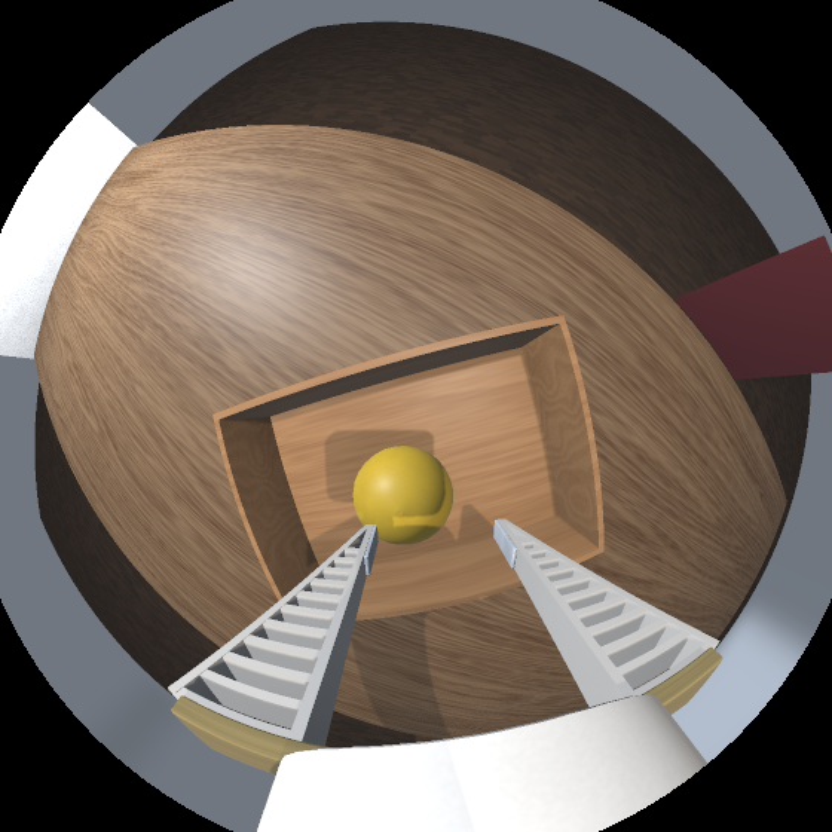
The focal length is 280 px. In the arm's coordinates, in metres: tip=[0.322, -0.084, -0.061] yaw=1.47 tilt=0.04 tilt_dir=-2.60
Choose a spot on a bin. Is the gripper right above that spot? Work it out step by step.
Bin: at (452, 412)
Going straight down, the gripper lands at: (435, 518)
Offset right in the image ~ 0.017 m
Offset up in the image ~ 0.060 m
Image right, in the arm's axes = (cos(yaw), sin(yaw)) = (cos(1.47), sin(1.47)) = (0.101, 0.995)
Image up, in the arm's axes = (-sin(yaw), cos(yaw)) = (-0.995, 0.101)
Move = offset right * image right + offset up * image up = 0.017 * (0.101, 0.995) + 0.060 * (-0.995, 0.101) = (-0.058, 0.023) m
Goal = tip + move = (0.322, -0.084) + (-0.058, 0.023) = (0.264, -0.061) m
Length of the move = sqrt((-0.058)**2 + 0.023**2) = 0.062 m
Lined up (within 0.02 m)? 0.062 >= 0.02, so no
